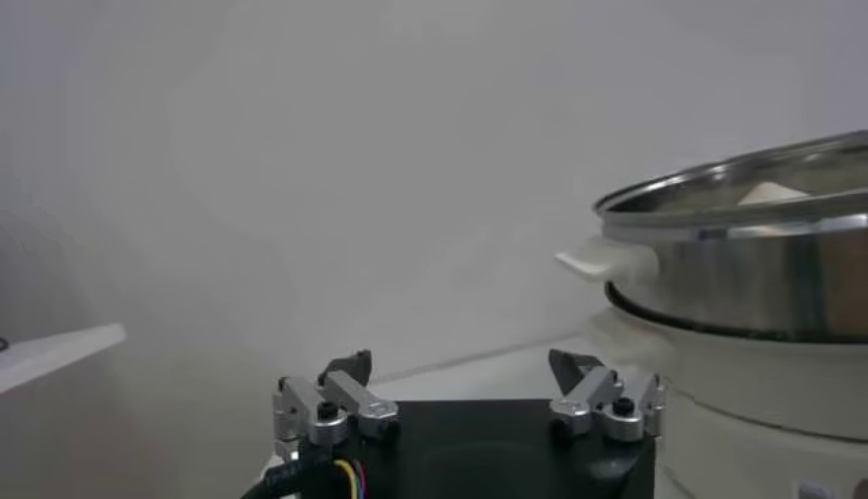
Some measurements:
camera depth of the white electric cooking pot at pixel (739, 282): 0.23 meters.
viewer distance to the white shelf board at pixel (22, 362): 0.39 meters.
